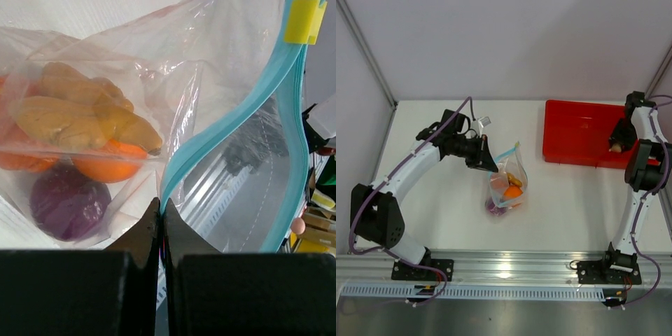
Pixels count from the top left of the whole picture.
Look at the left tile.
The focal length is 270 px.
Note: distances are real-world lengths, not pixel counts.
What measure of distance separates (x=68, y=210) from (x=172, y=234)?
0.655 feet

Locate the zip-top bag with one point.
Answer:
(218,42)

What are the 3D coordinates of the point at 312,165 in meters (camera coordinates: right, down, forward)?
(0.527, -0.013, 1.005)

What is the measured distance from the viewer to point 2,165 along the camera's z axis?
0.244 m

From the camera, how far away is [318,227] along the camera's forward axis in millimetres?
4051

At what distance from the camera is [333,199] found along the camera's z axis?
166.6cm

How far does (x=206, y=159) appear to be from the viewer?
1.634 feet

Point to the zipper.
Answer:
(235, 115)

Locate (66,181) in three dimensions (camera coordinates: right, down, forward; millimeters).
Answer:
(-101, 13, 270)

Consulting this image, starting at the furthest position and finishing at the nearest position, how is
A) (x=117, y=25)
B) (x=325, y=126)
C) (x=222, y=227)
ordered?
(x=222, y=227)
(x=325, y=126)
(x=117, y=25)

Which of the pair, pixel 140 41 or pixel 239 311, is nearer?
pixel 239 311

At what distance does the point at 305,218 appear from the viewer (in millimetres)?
4148

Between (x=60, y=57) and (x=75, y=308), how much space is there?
0.951 ft

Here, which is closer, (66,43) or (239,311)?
(239,311)

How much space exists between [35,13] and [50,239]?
0.228m

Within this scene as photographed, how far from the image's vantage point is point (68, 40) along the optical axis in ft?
0.898

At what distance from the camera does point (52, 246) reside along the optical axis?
0.307 metres

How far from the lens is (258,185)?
0.618 meters

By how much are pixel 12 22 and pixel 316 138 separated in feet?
1.536
